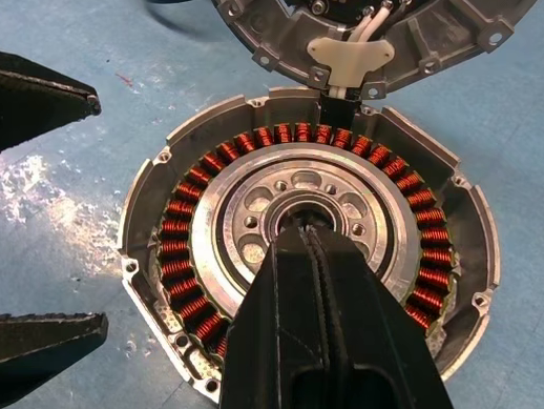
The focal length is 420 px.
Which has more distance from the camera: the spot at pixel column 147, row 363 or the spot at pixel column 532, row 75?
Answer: The spot at pixel column 532, row 75
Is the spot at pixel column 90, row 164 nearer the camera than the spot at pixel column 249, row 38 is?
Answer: No
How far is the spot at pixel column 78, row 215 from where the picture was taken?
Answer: 5.4 inches
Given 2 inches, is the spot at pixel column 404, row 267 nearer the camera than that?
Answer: No
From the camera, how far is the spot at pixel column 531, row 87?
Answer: 6.5 inches
